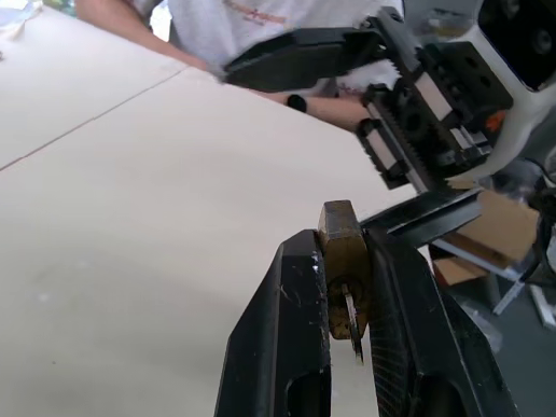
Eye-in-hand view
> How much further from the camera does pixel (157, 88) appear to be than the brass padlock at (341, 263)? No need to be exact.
45 centimetres.
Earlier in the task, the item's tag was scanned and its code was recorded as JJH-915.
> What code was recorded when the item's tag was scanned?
The recorded code was JJH-915.
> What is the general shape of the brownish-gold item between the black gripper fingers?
Roughly rectangular
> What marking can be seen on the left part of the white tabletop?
A thin dark line runs diagonally across it.
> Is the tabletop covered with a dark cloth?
No
